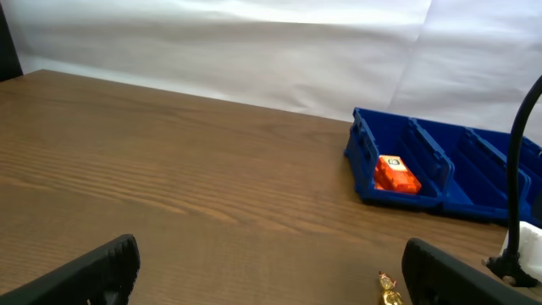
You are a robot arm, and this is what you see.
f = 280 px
[INFO] the orange box at (395, 179) left-right relation to gripper: Right.
[INFO] the orange box at (395, 179) forward distance from tips along the approach axis: 26 centimetres.
